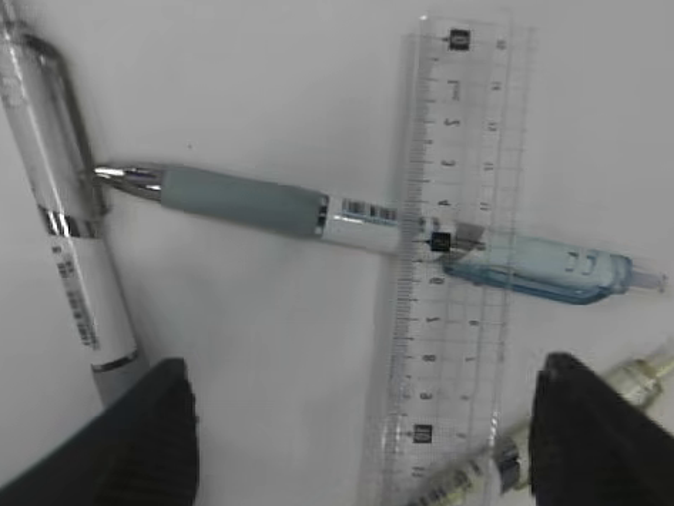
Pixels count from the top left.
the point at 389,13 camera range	18cm
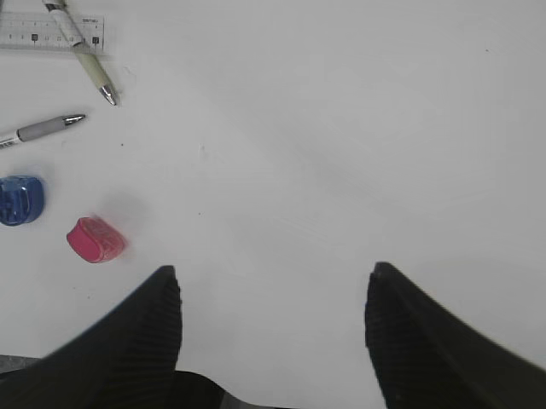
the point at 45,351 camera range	37cm
